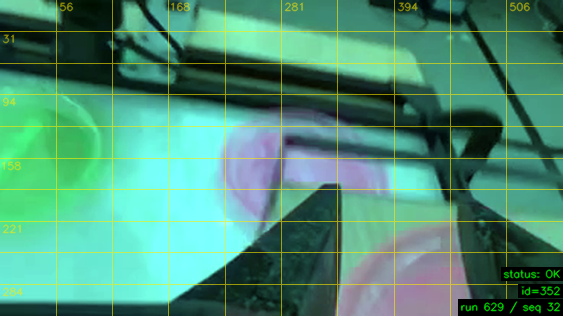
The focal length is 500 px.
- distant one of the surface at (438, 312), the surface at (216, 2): surface at (216, 2)
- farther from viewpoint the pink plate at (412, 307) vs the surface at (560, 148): surface at (560, 148)
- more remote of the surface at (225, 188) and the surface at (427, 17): surface at (427, 17)
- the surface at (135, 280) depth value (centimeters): 36.2
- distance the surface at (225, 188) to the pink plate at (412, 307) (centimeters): 24.5
